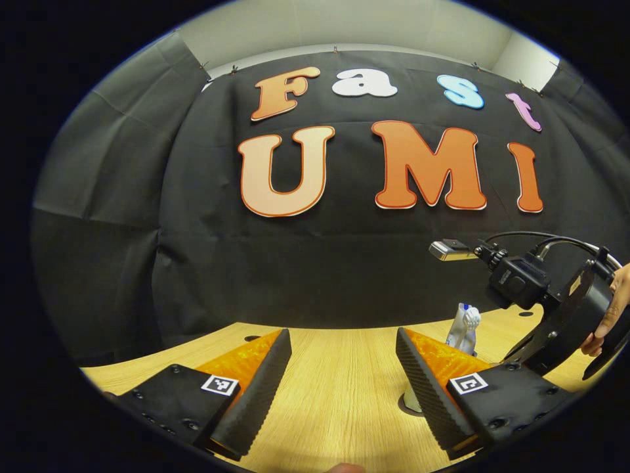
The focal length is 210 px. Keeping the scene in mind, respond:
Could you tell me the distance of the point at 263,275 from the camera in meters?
0.65

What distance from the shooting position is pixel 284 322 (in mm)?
643

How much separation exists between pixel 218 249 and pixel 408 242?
60.3cm

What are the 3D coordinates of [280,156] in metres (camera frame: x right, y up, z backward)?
(-0.115, 0.286, -0.620)

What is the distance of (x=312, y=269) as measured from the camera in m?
0.62

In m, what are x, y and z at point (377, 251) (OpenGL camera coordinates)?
(0.181, -0.051, -0.588)

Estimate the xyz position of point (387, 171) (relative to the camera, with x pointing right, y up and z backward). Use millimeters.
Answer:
(208, 217, -562)

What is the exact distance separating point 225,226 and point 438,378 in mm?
695

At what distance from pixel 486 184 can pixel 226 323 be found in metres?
1.07

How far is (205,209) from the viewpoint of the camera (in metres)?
0.63

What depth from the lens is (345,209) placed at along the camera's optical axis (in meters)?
0.59

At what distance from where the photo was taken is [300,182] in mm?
605

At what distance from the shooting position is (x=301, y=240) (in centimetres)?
62.4

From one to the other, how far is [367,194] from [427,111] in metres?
0.45

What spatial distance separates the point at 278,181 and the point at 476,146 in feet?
2.30

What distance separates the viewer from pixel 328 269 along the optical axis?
61.3 cm

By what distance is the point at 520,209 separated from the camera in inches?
19.05

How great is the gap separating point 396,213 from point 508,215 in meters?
0.44
